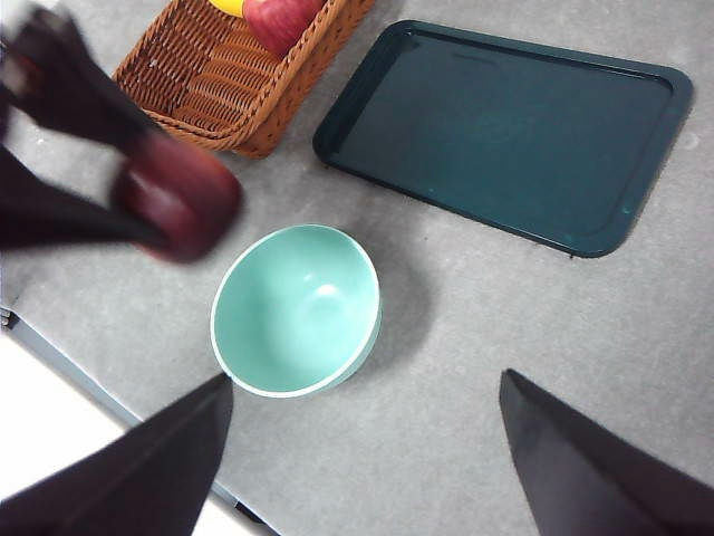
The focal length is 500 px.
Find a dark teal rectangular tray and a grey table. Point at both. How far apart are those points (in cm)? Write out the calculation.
Dark teal rectangular tray: pixel (508, 134), depth ≈ 39.4 cm
Grey table: pixel (469, 336), depth ≈ 34.2 cm
Gap in the image plane ≈ 15.6 cm
Depth gap = 39.4 − 34.2 = 5.2 cm
Straight-line distance = √(gap in the image plane² + depth gap²) = √(15.6² + 5.2²) = 16.4 cm
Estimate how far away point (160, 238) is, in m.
0.210
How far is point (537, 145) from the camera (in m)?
0.382
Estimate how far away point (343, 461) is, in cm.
33.4
